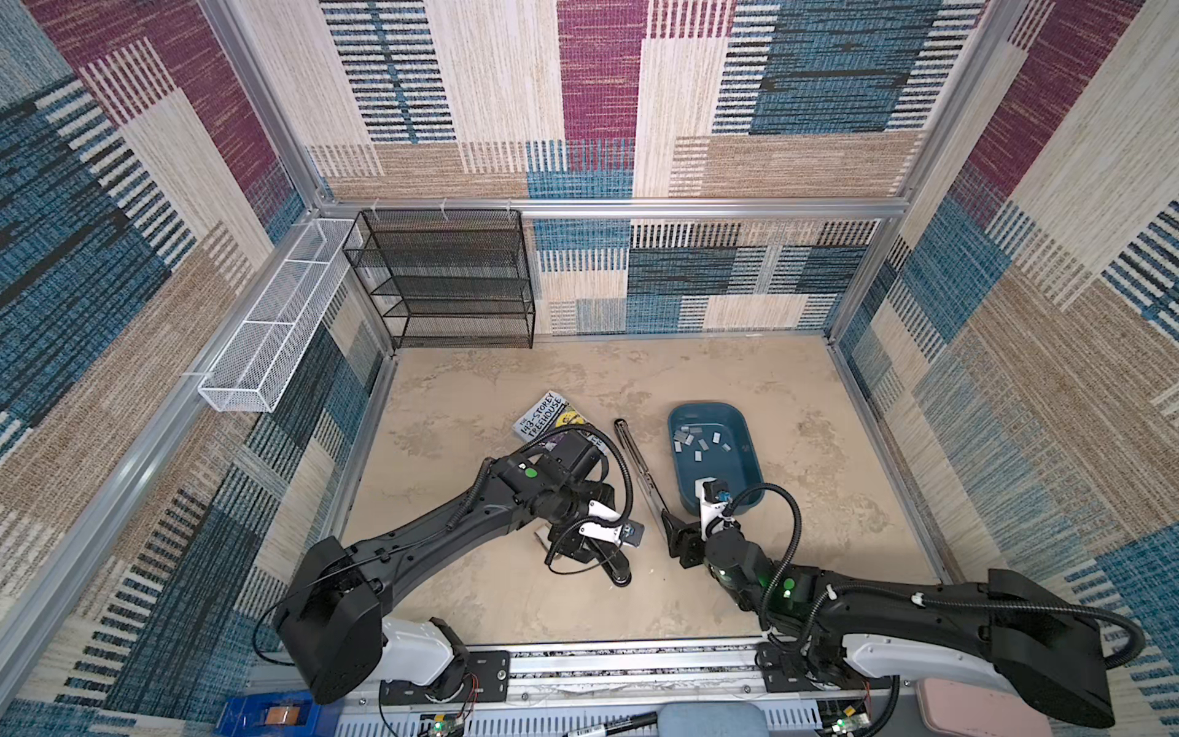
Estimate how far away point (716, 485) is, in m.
0.712
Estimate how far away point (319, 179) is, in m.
0.921
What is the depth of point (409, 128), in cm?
84.6
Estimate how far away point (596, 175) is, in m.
0.933
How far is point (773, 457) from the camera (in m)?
0.996
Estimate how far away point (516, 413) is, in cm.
107.8
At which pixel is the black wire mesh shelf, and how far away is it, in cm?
(438, 274), 112.3 cm
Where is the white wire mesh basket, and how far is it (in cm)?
(245, 379), 70.4 cm
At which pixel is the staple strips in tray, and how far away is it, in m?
(684, 436), 1.027 m
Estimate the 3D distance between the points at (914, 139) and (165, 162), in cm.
122.0
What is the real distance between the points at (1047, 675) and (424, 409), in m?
1.077
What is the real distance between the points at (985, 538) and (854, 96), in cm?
80.4
